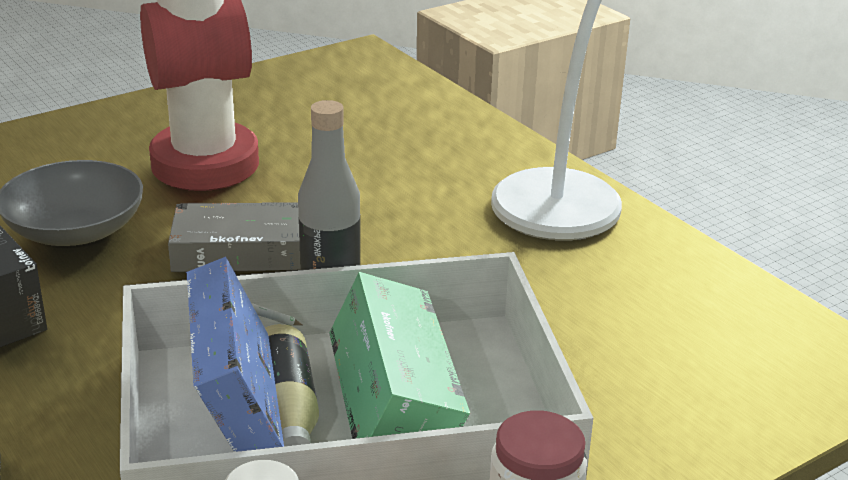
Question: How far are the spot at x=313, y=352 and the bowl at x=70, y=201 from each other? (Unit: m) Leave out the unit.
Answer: 0.4

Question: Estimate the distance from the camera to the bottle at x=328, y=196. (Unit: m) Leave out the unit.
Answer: 1.2

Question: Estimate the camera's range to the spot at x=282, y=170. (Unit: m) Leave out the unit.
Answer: 1.5

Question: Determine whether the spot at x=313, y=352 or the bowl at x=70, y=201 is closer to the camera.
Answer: spot at x=313, y=352

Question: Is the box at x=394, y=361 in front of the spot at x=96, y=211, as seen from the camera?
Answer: yep

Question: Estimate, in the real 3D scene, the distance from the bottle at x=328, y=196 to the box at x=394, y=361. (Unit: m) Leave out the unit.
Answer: 0.2

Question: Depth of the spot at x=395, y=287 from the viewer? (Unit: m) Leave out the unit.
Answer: 1.2

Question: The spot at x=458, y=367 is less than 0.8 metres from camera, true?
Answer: nope

